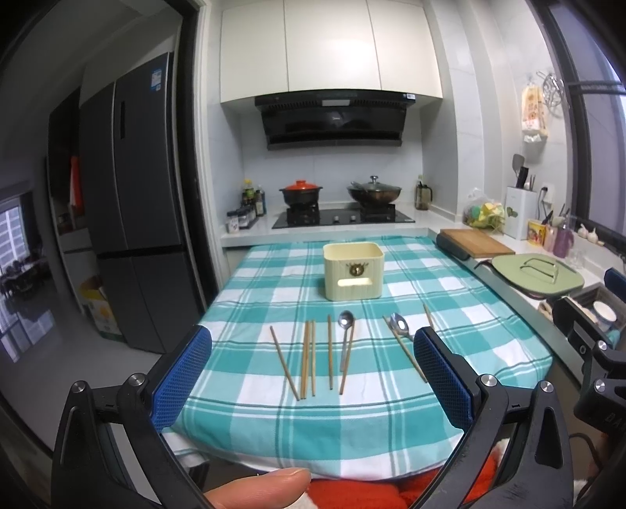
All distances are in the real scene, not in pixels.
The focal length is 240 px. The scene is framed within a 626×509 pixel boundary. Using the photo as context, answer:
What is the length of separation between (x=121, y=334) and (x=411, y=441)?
2.080 m

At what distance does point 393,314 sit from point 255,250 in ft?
2.388

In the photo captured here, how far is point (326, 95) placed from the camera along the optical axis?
1.058 metres

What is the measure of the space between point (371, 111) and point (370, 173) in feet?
1.449

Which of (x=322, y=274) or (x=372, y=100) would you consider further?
(x=372, y=100)

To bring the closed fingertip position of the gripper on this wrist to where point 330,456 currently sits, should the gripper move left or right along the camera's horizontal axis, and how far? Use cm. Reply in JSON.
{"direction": "right", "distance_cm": 3.0}

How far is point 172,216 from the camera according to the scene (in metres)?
1.035

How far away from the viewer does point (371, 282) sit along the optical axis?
633 millimetres

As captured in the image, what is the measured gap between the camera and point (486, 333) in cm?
44.0

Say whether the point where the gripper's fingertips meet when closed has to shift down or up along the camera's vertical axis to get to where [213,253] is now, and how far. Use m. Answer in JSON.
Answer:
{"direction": "up", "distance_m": 0.063}

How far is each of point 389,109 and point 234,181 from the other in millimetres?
1038

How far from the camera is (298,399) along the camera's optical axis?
1.179 ft

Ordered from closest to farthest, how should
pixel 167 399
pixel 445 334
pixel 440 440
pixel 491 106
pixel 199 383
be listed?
pixel 167 399 < pixel 440 440 < pixel 199 383 < pixel 445 334 < pixel 491 106

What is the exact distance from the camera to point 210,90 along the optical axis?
2.997 ft

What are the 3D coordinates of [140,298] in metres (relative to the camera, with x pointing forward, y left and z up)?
(1.218, 1.062, -0.241)

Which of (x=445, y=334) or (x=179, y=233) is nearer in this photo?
(x=445, y=334)

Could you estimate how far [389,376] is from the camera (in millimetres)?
392

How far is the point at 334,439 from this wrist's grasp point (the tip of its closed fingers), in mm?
291

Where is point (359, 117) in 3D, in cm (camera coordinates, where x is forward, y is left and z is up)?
(125.6, -29.3, 85.2)

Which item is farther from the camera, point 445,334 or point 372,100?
point 372,100

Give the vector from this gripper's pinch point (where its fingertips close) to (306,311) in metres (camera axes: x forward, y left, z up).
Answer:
(0.492, 0.012, -0.100)

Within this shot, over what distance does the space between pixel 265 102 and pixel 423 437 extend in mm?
1426

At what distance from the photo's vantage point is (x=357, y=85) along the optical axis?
101.6cm

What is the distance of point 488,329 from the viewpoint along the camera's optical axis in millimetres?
451

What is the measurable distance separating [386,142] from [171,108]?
130.5 centimetres

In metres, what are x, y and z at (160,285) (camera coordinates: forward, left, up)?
(1.170, 0.852, -0.146)

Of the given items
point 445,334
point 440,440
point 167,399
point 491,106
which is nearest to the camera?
point 167,399
